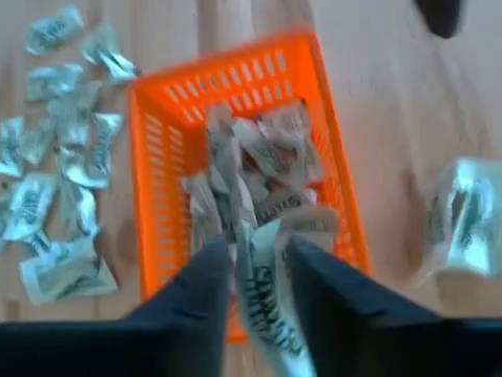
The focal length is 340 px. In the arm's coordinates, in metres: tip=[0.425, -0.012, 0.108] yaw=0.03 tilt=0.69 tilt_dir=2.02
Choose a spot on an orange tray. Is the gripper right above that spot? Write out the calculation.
Orange tray: pixel (256, 77)
Going straight down, the gripper lands at: (304, 263)
Gap right in the picture: about -0.019 m
Gap up in the picture: about 0.110 m
Picture right, in the arm's axes = (cos(yaw), sin(yaw)) = (cos(0.03), sin(0.03)) = (1.000, 0.030)
Picture up, in the arm's axes = (-sin(yaw), cos(yaw)) = (-0.030, 1.000)
Move = gap right * picture right + gap up * picture up = -0.019 * (1.000, 0.030) + 0.110 * (-0.030, 1.000) = (-0.022, 0.109) m
New position = tip + move = (0.425, -0.012) + (-0.022, 0.109) = (0.403, 0.097) m
Length of the move = sqrt((-0.022)^2 + 0.109^2) = 0.111 m
Lined up (within 0.02 m)? 0.111 >= 0.02, so no
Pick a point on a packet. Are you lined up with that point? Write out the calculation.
Packet: pixel (53, 29)
Going straight down, the gripper lands at: (304, 263)
Gap right in the picture: about -0.218 m
Gap up in the picture: about 0.215 m
Picture right, in the arm's axes = (cos(yaw), sin(yaw)) = (cos(0.03), sin(0.03)) = (1.000, 0.030)
Picture up, in the arm's axes = (-sin(yaw), cos(yaw)) = (-0.030, 1.000)
Move = gap right * picture right + gap up * picture up = -0.218 * (1.000, 0.030) + 0.215 * (-0.030, 1.000) = (-0.224, 0.208) m
New position = tip + move = (0.425, -0.012) + (-0.224, 0.208) = (0.201, 0.196) m
Length of the move = sqrt((-0.224)^2 + 0.208^2) = 0.306 m
Lined up (within 0.02 m)? 0.306 >= 0.02, so no
